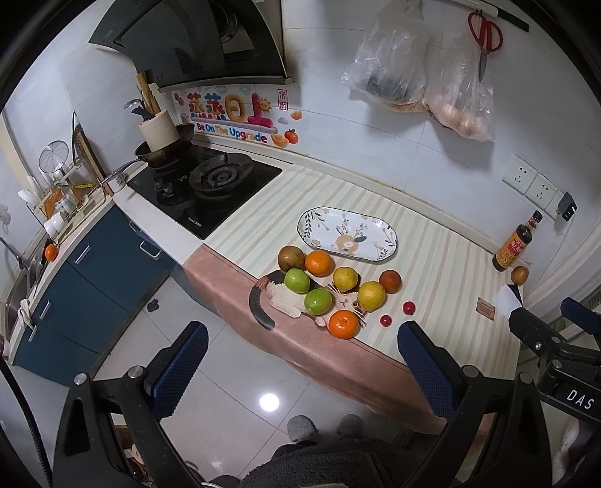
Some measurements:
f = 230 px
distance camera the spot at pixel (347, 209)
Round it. I'd estimate 70 cm.
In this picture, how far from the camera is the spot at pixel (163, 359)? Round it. That's 8 cm.
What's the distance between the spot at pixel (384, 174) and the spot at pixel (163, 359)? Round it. Just about 75 cm.
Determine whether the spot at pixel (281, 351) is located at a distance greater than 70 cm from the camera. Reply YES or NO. NO
